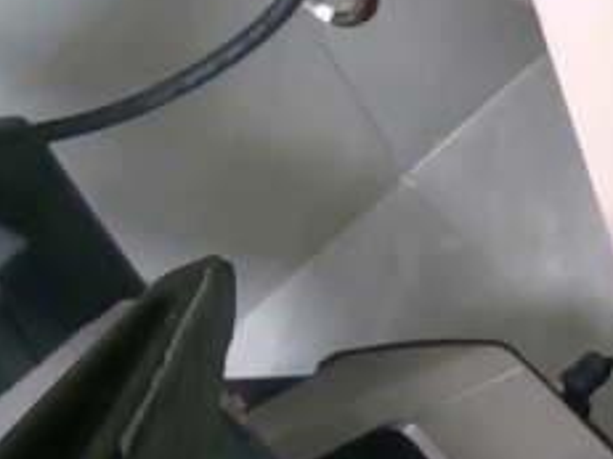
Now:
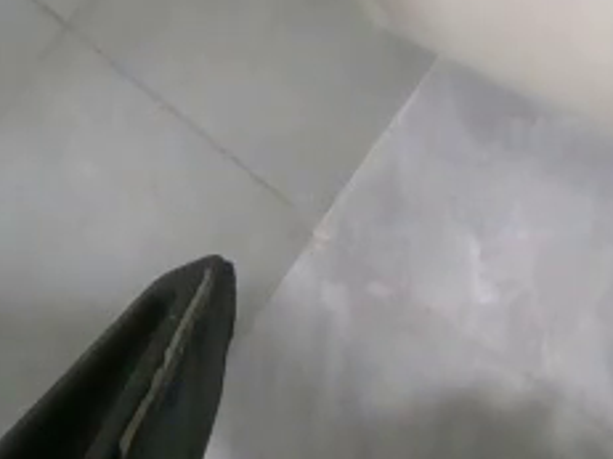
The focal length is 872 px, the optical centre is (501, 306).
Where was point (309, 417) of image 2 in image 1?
[376, 321]
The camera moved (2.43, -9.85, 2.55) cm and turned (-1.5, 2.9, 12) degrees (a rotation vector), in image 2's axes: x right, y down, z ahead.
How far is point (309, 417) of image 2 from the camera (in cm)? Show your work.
Same point in image 1: (376, 321)
Lens distortion: small
With the camera's turn undone = (376, 321) rotated by (1.5, -2.9, -12) degrees = (335, 329)
Disparity in y = 329 - 417 = -88 px
Pixels from centre = 329 - 306 = 23 px
Depth = (focal length * move down - pixels from centre * move ahead) / disparity = (872 * (-9.85) - 23 * 2.55) / (-88) = (-8589.2 - 58.65) / (-88) = -8647.85 / (-88) = 98.3 cm
